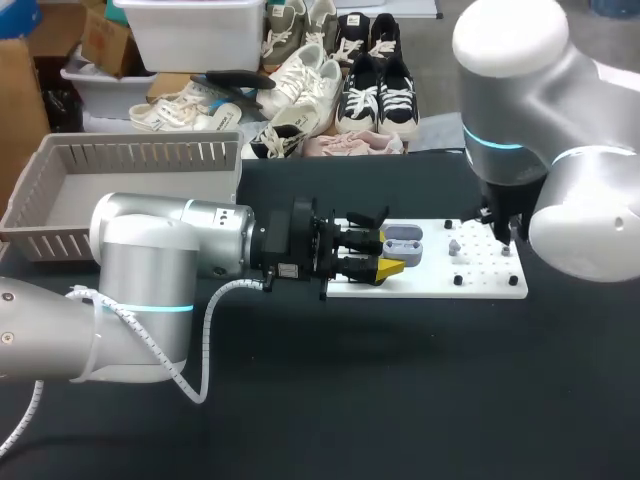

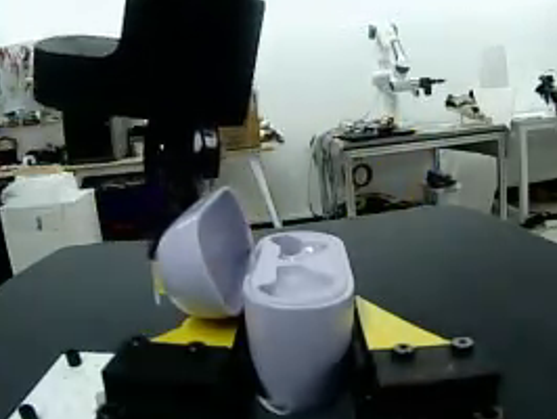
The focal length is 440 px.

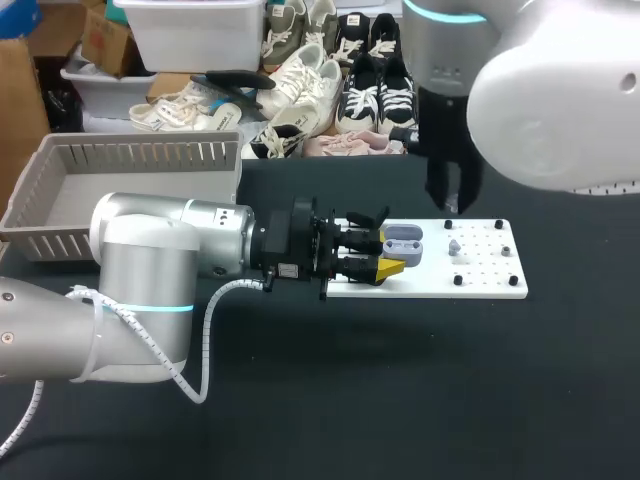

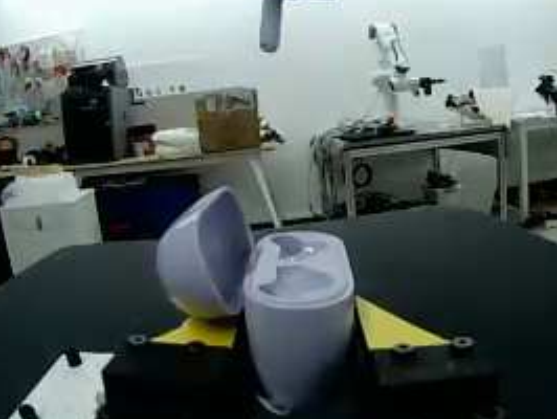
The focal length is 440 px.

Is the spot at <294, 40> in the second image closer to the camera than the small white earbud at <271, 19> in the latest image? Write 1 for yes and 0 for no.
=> 0
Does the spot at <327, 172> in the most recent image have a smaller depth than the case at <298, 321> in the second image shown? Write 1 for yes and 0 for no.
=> 0
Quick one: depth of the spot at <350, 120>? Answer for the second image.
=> 10.0ft
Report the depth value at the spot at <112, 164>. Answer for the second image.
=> 8.2ft
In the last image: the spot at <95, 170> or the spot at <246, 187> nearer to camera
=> The spot at <95, 170>
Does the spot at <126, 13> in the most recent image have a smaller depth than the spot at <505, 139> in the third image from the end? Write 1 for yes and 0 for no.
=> 0
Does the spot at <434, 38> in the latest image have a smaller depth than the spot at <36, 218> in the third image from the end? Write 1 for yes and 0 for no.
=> 0
